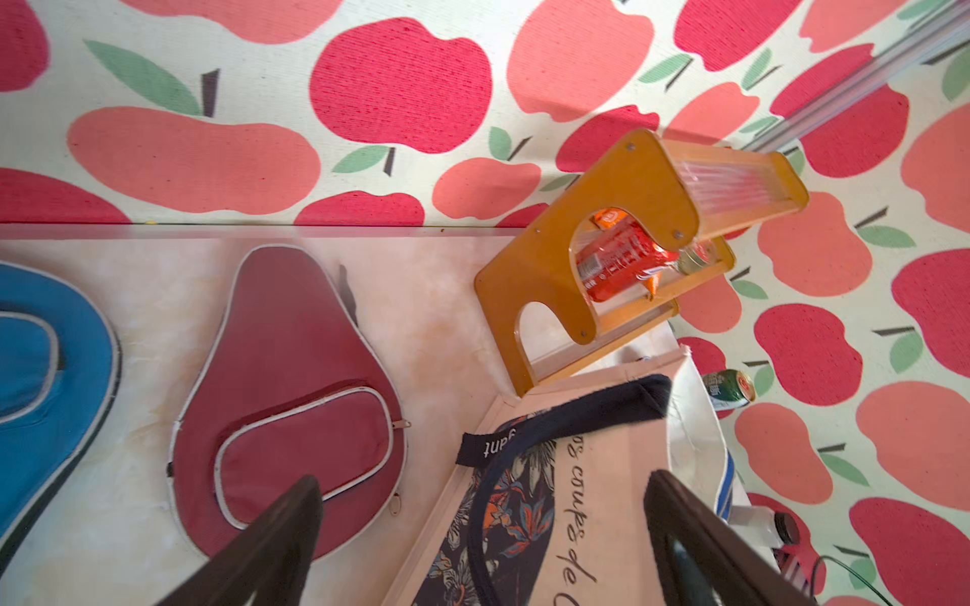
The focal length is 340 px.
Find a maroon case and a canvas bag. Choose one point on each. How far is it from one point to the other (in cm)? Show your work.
Maroon case: at (288, 366), depth ≈ 33.0 cm
Canvas bag: at (603, 471), depth ≈ 25.9 cm
Gap across the image ≈ 28.7 cm
Depth gap = 33.0 − 25.9 = 7.1 cm
Total distance = √(gap across the image² + depth gap²) = √(28.7² + 7.1²) = 29.6 cm
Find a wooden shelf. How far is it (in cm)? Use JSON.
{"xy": [535, 273], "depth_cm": 42.7}
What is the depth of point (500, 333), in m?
0.50
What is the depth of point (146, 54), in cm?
23.8
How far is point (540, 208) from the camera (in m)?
0.65
